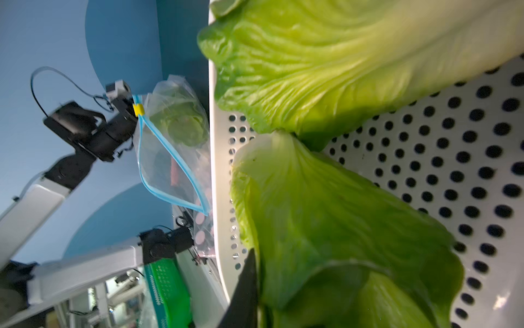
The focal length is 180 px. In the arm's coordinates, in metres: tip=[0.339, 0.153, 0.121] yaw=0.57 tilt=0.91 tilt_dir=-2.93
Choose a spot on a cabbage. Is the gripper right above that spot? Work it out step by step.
Cabbage: at (319, 64)
Where the gripper would land: (362, 201)
Gap right in the picture ≈ 0.018 m (measured in the arm's xy plane; from this camera angle, the point appears left of the landing spot)
Gap up in the picture ≈ 0.086 m
Picture right, in the arm's axes = (cos(yaw), sin(yaw)) = (cos(0.57), sin(0.57)) = (0.842, 0.540)
Picture up, in the arm's axes = (-sin(yaw), cos(yaw)) = (-0.540, 0.842)
Move = gap right × picture right + gap up × picture up = 0.018 × (0.842, 0.540) + 0.086 × (-0.540, 0.842) = (-0.031, 0.082) m
Target = tip + move = (0.339, 0.153) + (-0.031, 0.082) = (0.308, 0.235) m
Length of the move = √((-0.031)² + 0.082²) = 0.088 m
Lined up (within 0.02 m)? 0.088 ≥ 0.02, so no
